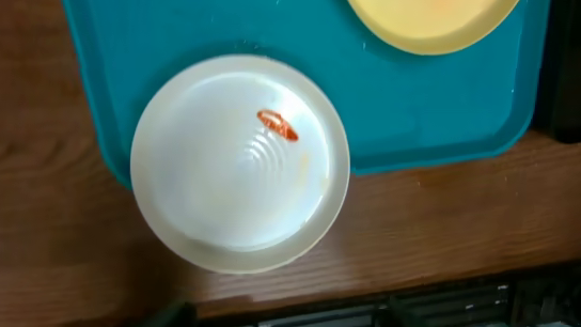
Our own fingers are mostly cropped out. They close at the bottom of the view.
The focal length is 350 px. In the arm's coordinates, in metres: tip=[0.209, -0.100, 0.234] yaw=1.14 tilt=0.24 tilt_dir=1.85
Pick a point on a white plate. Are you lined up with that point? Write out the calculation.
White plate: at (239, 160)
Where the gripper would land: (241, 153)
Gap right in the picture ≈ -0.002 m
Gap up in the picture ≈ -0.006 m
Picture right, in the arm's axes = (cos(yaw), sin(yaw)) = (cos(1.14), sin(1.14)) = (0.418, 0.909)
Picture up, in the arm's axes = (-sin(yaw), cos(yaw)) = (-0.909, 0.418)
Move = gap right × picture right + gap up × picture up = -0.002 × (0.418, 0.909) + (-0.006) × (-0.909, 0.418) = (0.005, -0.004) m
New position = tip + move = (0.209, -0.100) + (0.005, -0.004) = (0.214, -0.104) m
Distance to move = √(0.005² + (-0.004)²) = 0.006 m
Lined up (within 0.02 m)? 0.006 < 0.02, so yes
